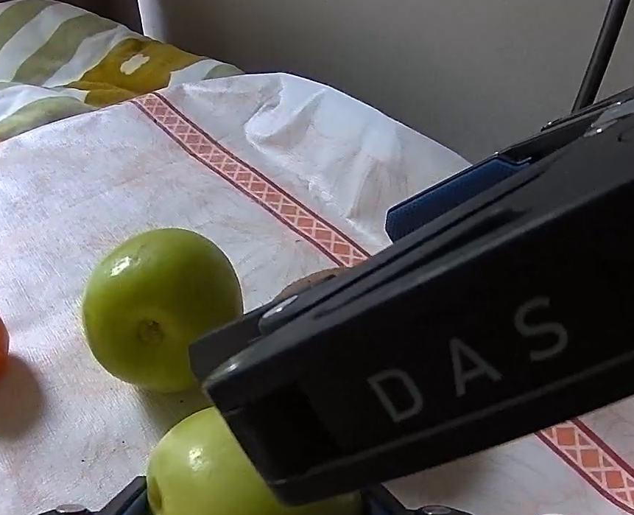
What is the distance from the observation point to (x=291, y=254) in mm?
242

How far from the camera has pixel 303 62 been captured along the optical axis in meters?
0.984

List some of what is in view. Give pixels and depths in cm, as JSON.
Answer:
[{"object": "white cloth", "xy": [43, 207], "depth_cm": 26.3}]

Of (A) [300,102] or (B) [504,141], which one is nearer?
(A) [300,102]

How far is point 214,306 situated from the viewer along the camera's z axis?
0.168 m

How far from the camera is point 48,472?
153 mm

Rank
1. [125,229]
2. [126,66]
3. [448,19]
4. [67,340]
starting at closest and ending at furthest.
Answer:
[67,340]
[125,229]
[448,19]
[126,66]

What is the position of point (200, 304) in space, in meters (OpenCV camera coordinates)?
(-0.035, 0.014, 0.165)

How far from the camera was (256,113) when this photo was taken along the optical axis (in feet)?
1.048

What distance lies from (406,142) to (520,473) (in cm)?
13.9

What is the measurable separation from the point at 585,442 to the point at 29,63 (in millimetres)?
1029

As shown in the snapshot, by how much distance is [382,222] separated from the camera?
0.825ft

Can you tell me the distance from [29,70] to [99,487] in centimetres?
95.1

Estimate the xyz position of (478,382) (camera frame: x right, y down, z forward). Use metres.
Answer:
(0.016, 0.012, 0.051)

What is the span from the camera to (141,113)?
0.327 meters

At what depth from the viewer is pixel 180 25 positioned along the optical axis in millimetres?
1217

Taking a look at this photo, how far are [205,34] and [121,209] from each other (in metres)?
1.034

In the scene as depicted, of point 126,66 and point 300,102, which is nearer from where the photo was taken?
point 300,102
